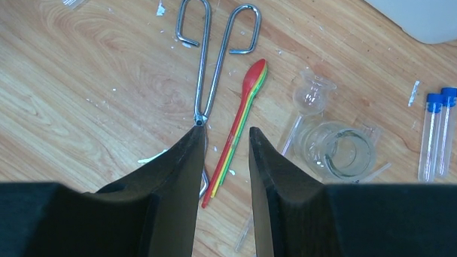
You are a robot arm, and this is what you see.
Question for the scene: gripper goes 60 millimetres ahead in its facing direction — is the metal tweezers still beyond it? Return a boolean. true
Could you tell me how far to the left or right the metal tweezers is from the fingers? left by 28 millimetres
